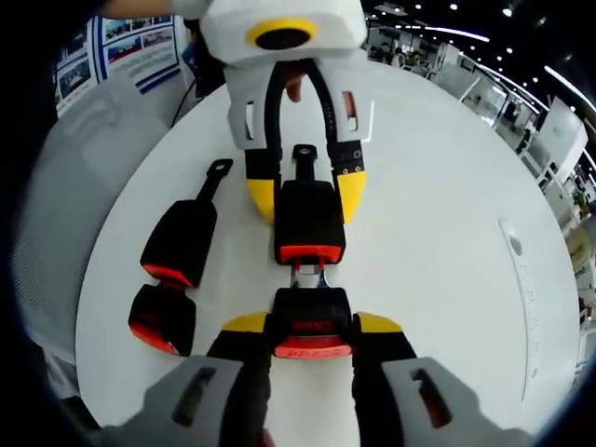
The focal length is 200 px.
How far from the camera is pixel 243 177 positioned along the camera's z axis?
0.687 ft

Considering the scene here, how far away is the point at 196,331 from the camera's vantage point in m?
0.119

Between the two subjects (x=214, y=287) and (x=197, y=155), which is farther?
(x=197, y=155)

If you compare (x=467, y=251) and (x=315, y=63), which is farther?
(x=467, y=251)

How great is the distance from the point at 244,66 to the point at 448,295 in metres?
0.244

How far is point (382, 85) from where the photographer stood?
0.520 meters

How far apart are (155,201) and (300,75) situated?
21.0cm

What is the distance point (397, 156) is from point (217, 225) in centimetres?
24.9

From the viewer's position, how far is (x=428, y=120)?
369mm

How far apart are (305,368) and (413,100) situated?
27.73 inches

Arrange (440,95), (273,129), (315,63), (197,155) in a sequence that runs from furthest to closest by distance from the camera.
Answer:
(440,95), (197,155), (273,129), (315,63)

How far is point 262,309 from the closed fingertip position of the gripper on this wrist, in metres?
0.037

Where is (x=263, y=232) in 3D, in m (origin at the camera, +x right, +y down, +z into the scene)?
(-0.037, 0.004, 0.171)

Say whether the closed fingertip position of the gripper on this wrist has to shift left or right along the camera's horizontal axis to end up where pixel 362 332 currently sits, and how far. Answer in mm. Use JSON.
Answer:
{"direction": "right", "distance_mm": 24}

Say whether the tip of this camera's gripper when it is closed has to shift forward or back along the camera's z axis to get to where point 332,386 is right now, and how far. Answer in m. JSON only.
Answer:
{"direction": "back", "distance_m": 0.022}

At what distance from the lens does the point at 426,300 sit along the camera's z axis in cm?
13.9

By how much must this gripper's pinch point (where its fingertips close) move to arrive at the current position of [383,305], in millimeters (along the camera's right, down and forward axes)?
(57, 0, 12)

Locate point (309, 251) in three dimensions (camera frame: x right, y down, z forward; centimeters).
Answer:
(0.3, 1.7, 14.1)

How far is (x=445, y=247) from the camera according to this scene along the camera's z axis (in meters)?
0.169

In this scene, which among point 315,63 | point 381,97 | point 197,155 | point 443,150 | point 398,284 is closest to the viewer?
point 315,63

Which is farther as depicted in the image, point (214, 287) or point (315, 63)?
point (214, 287)

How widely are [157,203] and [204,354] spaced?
0.176 metres

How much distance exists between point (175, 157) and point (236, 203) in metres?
0.156

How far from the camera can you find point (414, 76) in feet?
2.960

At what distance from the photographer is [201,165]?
22.2 cm

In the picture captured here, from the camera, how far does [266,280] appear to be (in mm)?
147

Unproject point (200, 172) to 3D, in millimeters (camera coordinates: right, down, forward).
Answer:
(-129, -68, 214)
